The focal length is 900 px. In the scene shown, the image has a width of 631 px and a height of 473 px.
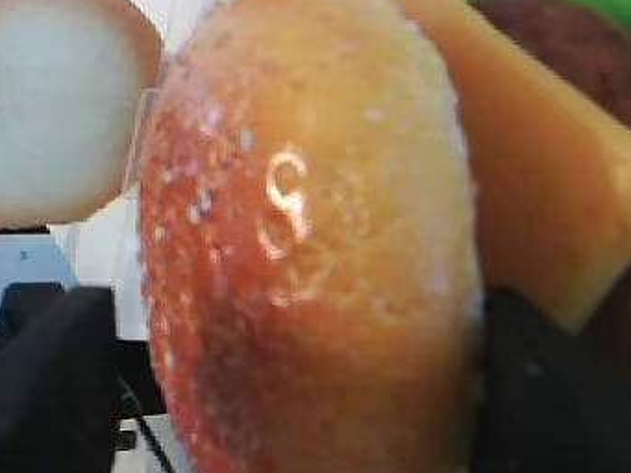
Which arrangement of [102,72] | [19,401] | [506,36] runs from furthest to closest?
[102,72] > [506,36] > [19,401]

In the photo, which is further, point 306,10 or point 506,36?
point 506,36

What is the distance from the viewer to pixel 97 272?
0.417 meters

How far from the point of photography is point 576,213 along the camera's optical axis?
12.2 centimetres

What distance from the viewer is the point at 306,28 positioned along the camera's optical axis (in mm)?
105

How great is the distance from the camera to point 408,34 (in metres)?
0.107

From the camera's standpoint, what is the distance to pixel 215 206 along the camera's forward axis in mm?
110

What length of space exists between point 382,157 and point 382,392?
2.6 cm

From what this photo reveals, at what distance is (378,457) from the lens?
0.106 m

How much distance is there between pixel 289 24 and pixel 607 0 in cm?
7.1

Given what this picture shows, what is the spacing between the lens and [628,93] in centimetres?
12.7

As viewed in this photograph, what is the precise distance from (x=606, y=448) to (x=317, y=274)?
35 millimetres

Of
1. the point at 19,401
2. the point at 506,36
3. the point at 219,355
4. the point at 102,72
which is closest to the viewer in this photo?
the point at 19,401

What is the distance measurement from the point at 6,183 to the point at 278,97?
0.231m

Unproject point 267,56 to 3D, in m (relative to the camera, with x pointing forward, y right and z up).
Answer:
(0.105, -0.006, 0.021)

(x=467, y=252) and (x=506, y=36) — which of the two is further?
(x=506, y=36)

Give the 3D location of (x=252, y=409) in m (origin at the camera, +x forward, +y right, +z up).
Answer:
(0.112, -0.008, -0.021)

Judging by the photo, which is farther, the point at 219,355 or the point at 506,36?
the point at 506,36

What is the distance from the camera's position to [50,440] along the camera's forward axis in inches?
3.76

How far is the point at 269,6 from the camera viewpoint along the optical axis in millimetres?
111

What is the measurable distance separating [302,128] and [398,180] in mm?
12

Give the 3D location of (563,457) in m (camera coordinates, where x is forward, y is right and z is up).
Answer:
(0.088, 0.023, -0.021)

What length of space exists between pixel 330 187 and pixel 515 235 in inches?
1.63
